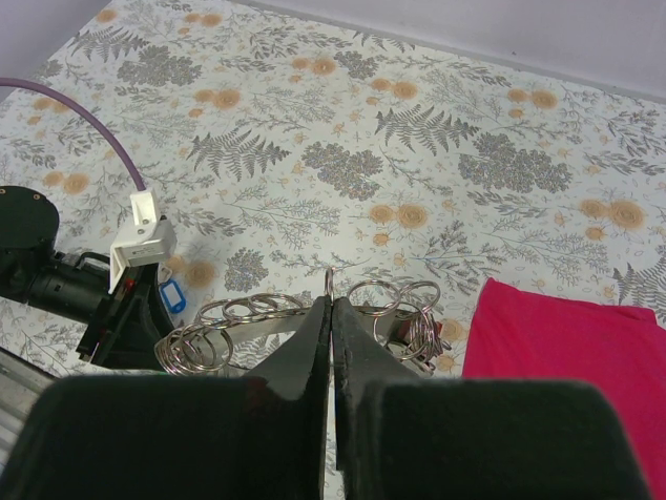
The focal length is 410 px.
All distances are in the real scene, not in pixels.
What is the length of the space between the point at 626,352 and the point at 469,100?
0.415 metres

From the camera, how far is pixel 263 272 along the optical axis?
52.5 cm

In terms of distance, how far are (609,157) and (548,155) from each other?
8.5 centimetres

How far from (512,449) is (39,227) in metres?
0.389

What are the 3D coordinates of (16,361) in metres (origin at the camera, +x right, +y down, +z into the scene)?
(-0.381, 0.135, 0.490)

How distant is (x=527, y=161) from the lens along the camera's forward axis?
0.581 meters

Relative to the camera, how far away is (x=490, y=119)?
24.49 inches

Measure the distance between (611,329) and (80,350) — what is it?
0.551m

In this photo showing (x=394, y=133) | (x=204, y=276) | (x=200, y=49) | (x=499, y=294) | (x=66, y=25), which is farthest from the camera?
(x=66, y=25)

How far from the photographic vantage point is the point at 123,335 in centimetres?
39.2

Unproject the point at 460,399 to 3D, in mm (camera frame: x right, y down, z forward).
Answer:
(10, 12, 33)

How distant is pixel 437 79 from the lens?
2.189ft

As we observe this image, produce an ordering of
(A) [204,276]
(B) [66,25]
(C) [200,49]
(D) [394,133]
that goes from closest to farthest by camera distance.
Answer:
1. (A) [204,276]
2. (D) [394,133]
3. (C) [200,49]
4. (B) [66,25]

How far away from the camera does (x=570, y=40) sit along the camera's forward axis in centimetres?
63.1

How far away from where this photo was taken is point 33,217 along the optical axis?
327 mm

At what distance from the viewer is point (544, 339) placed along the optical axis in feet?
1.458

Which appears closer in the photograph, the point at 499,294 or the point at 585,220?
the point at 499,294

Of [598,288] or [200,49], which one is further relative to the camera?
[200,49]

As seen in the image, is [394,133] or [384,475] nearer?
[384,475]

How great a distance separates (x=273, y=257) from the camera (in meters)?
0.534

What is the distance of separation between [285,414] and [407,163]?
1.892ft

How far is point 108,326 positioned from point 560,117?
25.98 inches

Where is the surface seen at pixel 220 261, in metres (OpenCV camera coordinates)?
(-0.147, 0.014, 0.536)
